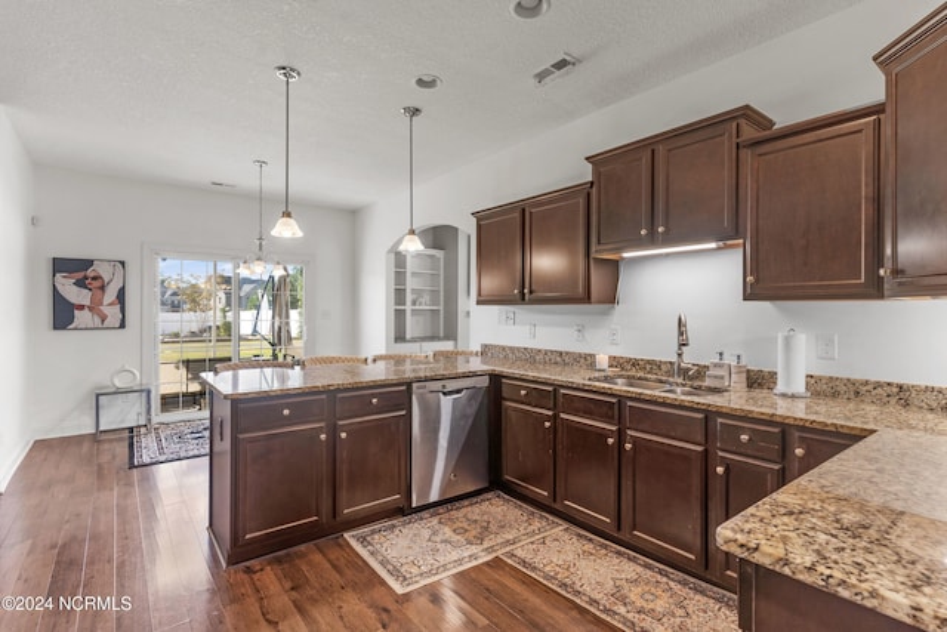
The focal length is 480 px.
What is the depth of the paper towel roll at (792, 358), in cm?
239.3
